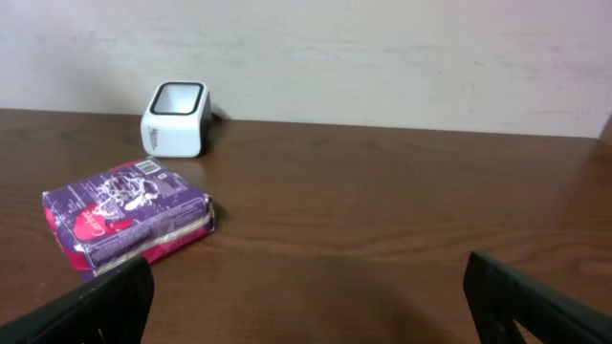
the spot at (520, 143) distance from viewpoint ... 57.9 cm
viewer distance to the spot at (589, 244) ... 35.0 cm
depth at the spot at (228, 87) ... 59.5 cm
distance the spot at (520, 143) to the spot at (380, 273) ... 45.9 cm
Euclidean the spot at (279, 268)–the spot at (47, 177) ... 36.6 cm
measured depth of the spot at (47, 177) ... 42.8 cm
